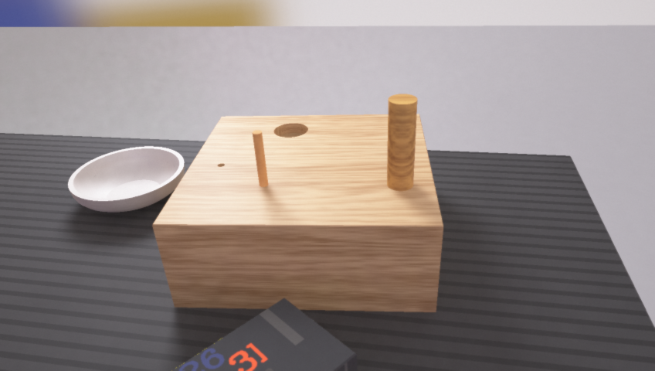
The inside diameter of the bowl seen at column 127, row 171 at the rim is 8.9 cm.
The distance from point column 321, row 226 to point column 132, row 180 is 25.9 cm.
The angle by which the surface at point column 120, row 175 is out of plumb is 62°.
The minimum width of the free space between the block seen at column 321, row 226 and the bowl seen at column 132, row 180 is 3.6 cm.
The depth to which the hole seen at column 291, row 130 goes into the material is 0.9 cm.
